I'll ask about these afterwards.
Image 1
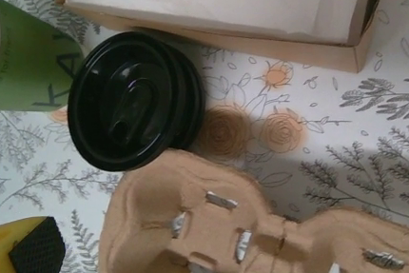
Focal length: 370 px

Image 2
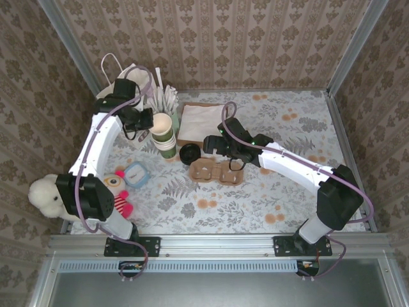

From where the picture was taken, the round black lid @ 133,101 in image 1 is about 25 cm away.
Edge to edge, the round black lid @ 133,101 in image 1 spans 9 cm.
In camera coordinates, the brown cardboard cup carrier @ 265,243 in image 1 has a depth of 20 cm.
